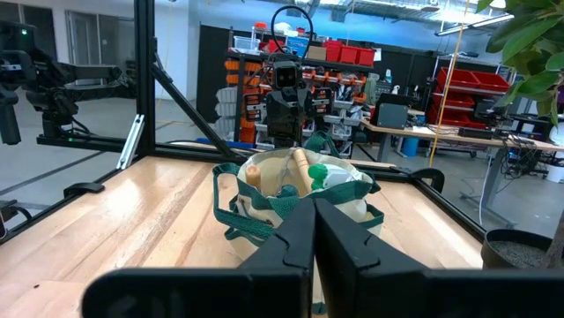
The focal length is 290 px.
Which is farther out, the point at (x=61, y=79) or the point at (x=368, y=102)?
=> The point at (x=368, y=102)
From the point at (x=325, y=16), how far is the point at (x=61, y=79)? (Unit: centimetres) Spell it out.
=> Four hundred fifty-three centimetres
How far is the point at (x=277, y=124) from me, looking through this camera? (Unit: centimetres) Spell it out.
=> Fifty-seven centimetres
